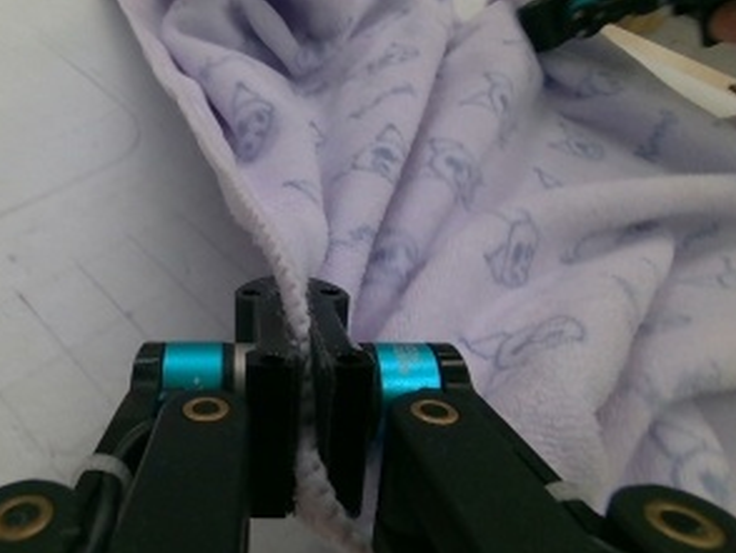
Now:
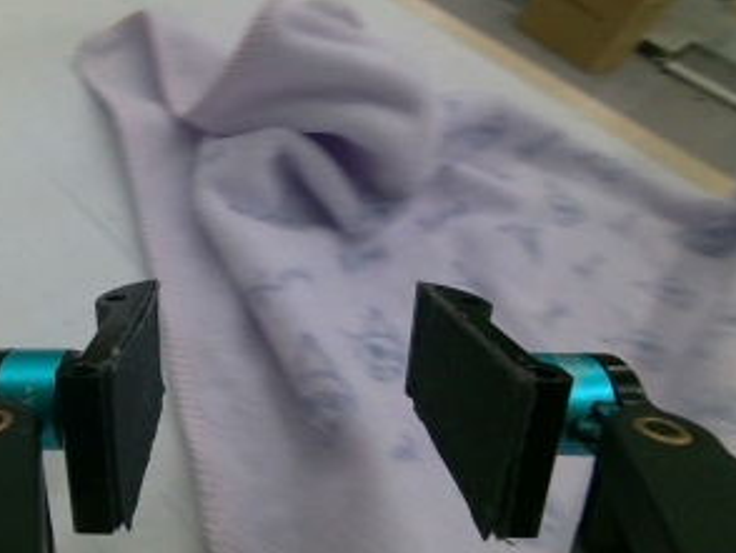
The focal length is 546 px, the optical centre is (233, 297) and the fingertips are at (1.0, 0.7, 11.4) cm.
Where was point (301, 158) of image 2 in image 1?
[246, 4]
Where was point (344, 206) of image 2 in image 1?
[286, 46]
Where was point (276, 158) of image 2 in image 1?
[229, 6]
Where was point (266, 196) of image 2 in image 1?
[227, 38]
